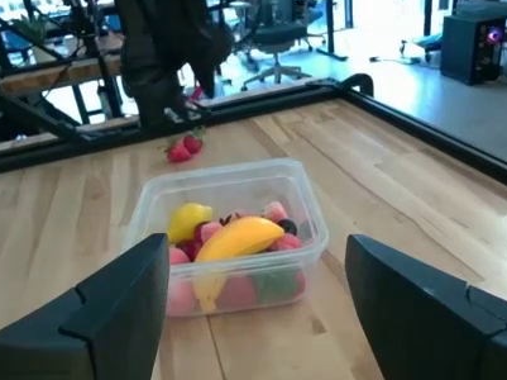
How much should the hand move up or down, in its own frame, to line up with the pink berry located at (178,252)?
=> Down: 13.6 centimeters
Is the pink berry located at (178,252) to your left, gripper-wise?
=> Yep
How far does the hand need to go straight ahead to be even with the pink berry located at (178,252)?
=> About 23.5 centimeters
